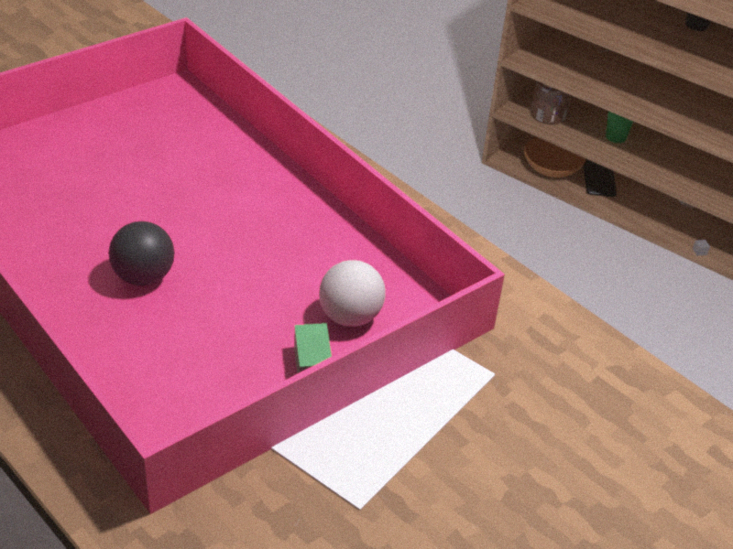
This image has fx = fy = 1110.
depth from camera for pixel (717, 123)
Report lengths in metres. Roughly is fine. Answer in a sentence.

Pixel (717, 123) sits about 2.4 m away.

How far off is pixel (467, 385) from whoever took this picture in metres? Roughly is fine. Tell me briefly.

Close to 1.1 m.

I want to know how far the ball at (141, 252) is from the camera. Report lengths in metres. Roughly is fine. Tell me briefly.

Maybe 1.1 m.

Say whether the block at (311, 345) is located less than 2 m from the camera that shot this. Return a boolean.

True

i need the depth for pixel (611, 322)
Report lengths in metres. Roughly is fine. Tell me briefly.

Estimated at 2.3 m.

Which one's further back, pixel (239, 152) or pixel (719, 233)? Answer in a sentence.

The farther one is pixel (719, 233).

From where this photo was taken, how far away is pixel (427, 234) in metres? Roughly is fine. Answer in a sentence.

I'd estimate 1.2 m.

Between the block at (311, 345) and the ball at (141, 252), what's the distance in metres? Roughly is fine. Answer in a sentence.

It comes to 0.2 m.

